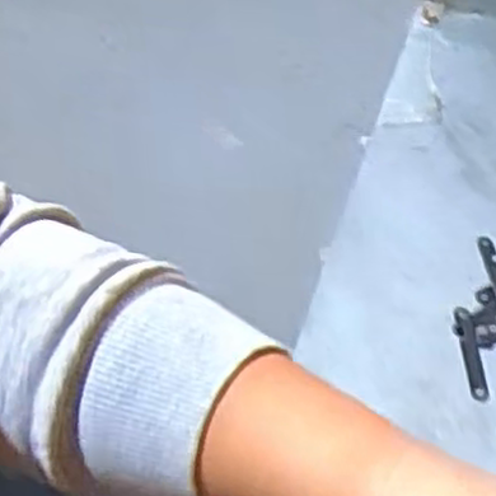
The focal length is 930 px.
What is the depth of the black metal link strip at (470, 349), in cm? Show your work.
Edges: (459, 307), (484, 401)
Actual span ~ 4.8 cm
Apparent span = sqrt((484 - 459)**2 + (401 - 307)**2) = 97 px
Distance = focal length * actual span / apparent span = 930 * 4.8 / 97 = 46.0 cm
